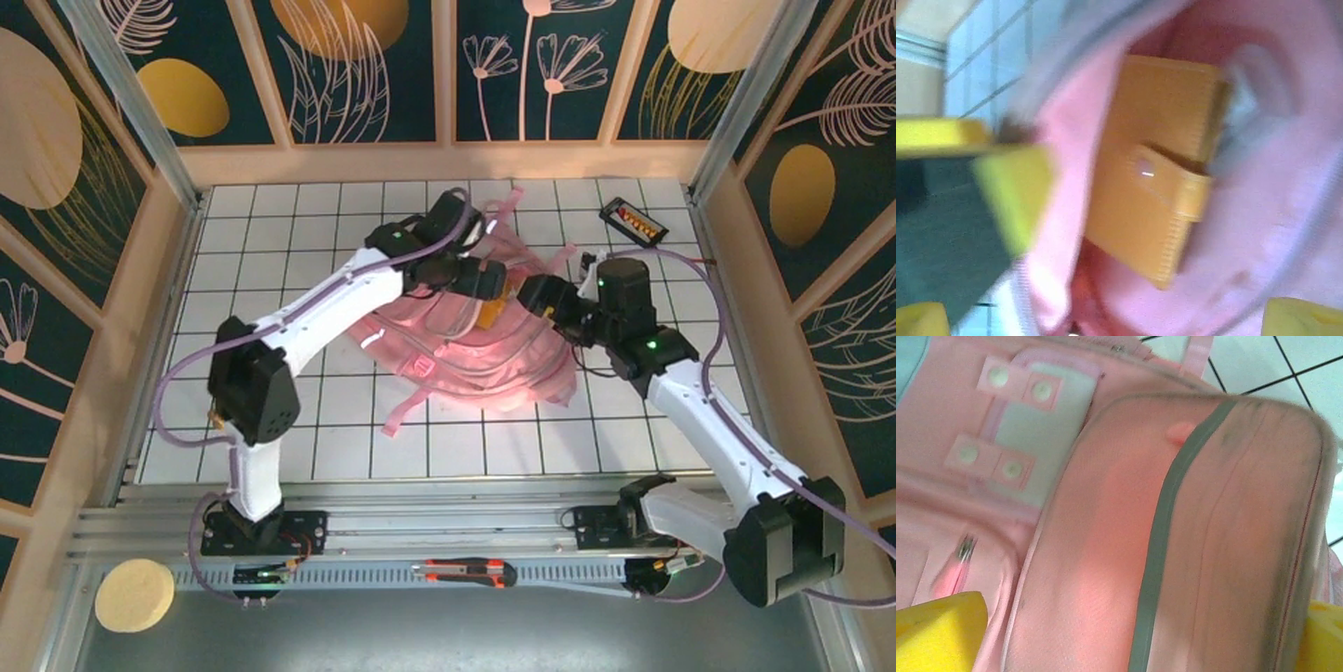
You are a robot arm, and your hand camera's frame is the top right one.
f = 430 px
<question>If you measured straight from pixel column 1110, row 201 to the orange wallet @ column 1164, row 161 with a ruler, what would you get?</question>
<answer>~4.5 cm</answer>
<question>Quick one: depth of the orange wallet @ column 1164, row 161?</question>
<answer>Estimated at 20.2 cm.</answer>
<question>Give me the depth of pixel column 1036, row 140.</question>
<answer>Roughly 16.0 cm.</answer>
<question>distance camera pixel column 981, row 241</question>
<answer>12.2 cm from the camera.</answer>
